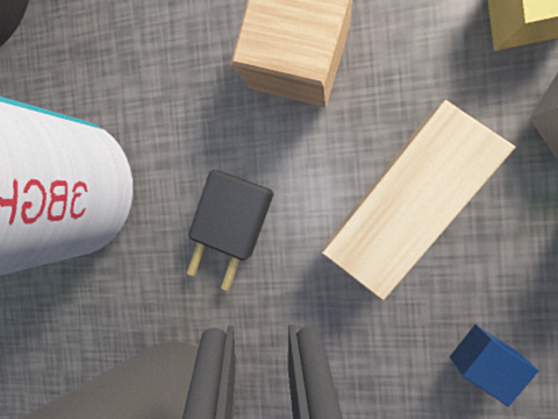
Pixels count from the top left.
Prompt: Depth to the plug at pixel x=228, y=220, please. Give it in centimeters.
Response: 16.8 centimeters

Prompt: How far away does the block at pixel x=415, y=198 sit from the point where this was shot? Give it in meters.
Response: 0.146 meters

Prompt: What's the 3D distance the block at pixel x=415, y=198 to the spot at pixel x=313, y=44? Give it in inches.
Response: 2.8 inches

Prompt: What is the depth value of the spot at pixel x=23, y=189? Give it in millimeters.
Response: 118 millimeters

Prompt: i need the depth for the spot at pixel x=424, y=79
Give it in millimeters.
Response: 167 millimeters

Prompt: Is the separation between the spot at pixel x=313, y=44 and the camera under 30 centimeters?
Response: yep

